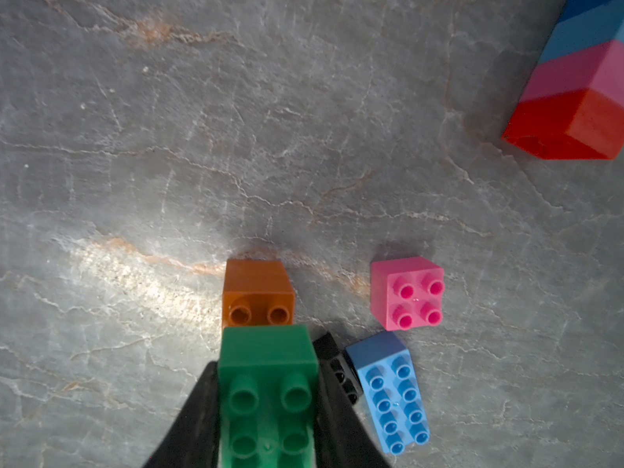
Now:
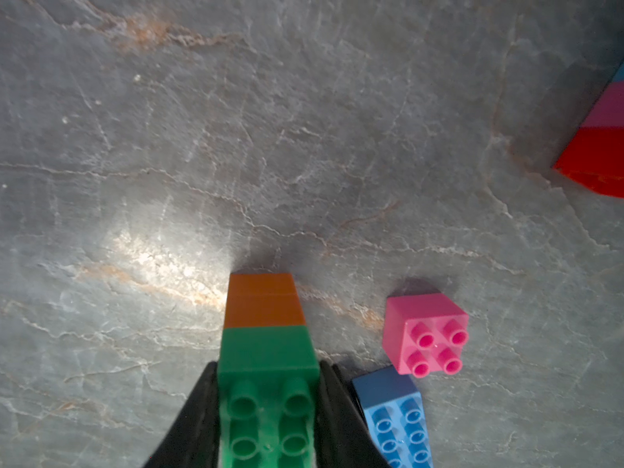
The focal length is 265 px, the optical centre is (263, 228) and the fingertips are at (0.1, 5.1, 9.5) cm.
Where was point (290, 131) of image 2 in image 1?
[275, 111]
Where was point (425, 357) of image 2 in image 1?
[408, 310]
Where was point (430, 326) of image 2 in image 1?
[409, 279]
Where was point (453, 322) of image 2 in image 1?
[430, 274]
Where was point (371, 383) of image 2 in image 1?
[363, 347]
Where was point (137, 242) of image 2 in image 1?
[143, 215]
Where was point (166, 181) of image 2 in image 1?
[169, 158]
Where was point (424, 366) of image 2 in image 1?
[408, 318]
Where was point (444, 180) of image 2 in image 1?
[410, 151]
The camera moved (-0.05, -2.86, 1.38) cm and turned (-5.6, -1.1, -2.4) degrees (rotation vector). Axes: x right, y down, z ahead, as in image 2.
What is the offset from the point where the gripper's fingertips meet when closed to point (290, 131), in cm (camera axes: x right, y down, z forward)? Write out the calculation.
Same point in image 1: (275, 111)
Lens distortion: small
Corrected for the turn = (275, 111) rotated by (5.6, 1.1, 2.4) degrees = (287, 79)
Parallax in y = 79 - 131 = -52 px
Pixels from centre = 79 - 228 = -149 px
Depth = (focal length * move down - pixels from centre * move ahead) / parallax = (265 * (-2.86) - (-149) * 1.38) / (-52) = (-757.9 - (-205.62)) / (-52) = -552.28 / (-52) = 10.6 cm
Right of the camera: about 1.1 cm
Down from the camera: about -3.6 cm
Offset = (right, down, depth) - fingertips = (1.1, -3.6, 10.6) - (0.1, 5.1, 9.5) = (1.0, -8.7, 1.1) cm
Between the fingers? no
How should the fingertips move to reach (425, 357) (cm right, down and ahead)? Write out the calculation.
Same point in image 1: (408, 310)
Lens distortion: small
Corrected for the turn = (408, 310) rotated by (5.6, 1.1, 2.4) degrees = (408, 289)
Parallax in y = 289 - 357 = -68 px
Pixels from centre = 289 - 228 = 61 px
Depth = (focal length * move down - pixels from centre * move ahead) / parallax = (265 * (-2.86) - 61 * 1.38) / (-68) = (-757.9 - 84.18) / (-68) = -842.08 / (-68) = 12.4 cm
Right of the camera: about 7.6 cm
Down from the camera: about 5.6 cm
Offset = (right, down, depth) - fingertips = (7.6, 5.6, 12.4) - (0.1, 5.1, 9.5) = (7.5, 0.5, 2.9) cm
Between the fingers? no
